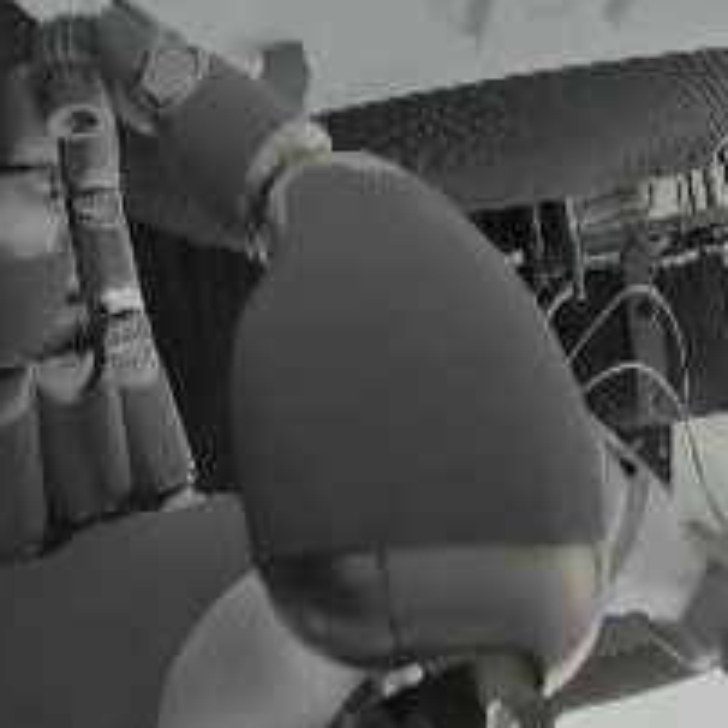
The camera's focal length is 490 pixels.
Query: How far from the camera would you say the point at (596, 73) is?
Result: 267 millimetres, roughly.
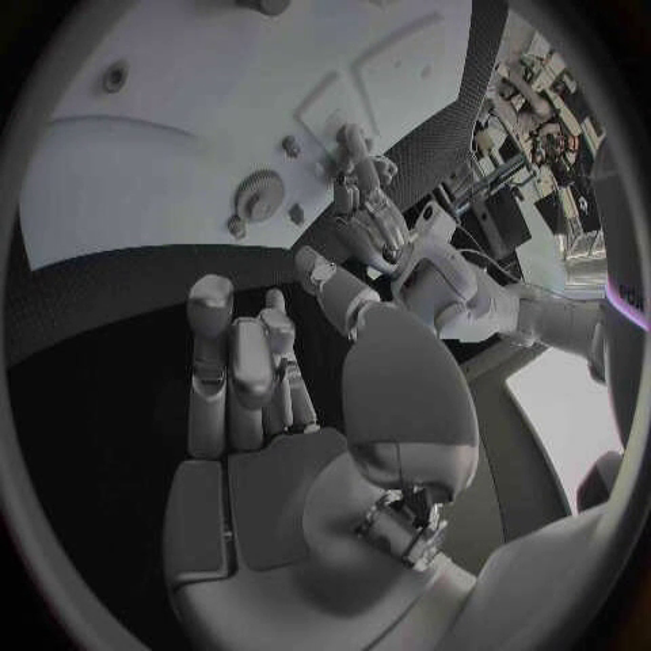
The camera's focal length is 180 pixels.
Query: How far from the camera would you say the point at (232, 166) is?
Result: 137 millimetres, roughly.
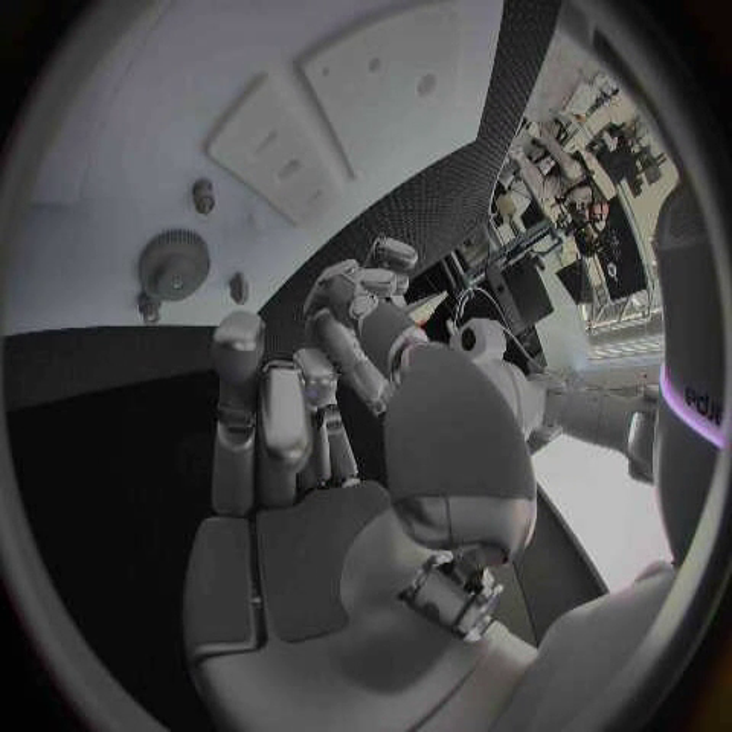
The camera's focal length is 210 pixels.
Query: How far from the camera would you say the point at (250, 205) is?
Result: 133 millimetres, roughly.
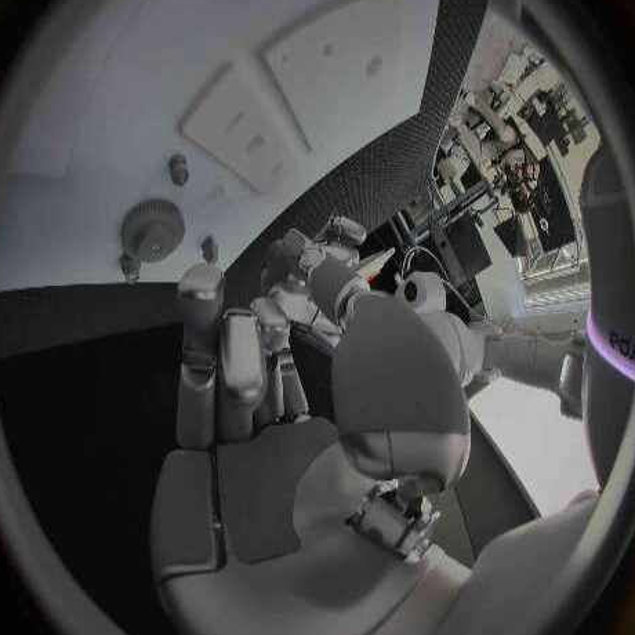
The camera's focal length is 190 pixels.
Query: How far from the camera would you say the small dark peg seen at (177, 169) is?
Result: 93 millimetres, roughly.
